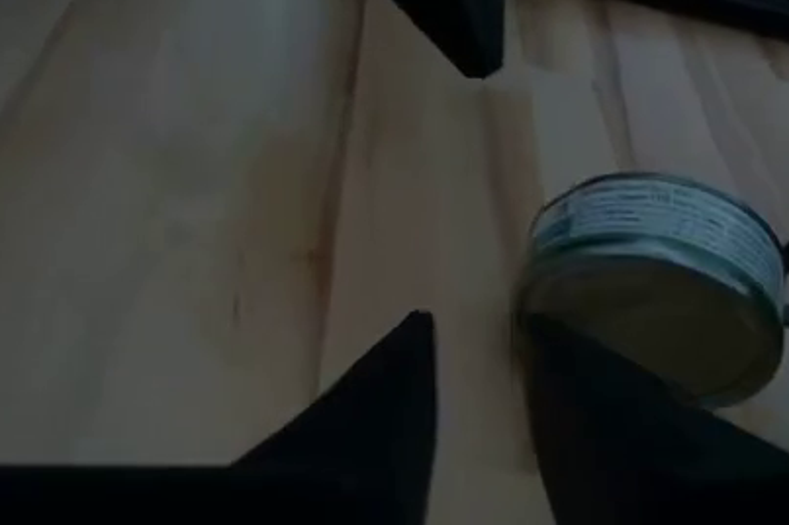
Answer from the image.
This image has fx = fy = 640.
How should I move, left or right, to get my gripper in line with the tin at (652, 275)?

Right.

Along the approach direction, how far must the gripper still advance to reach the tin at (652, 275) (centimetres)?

6.7 cm.

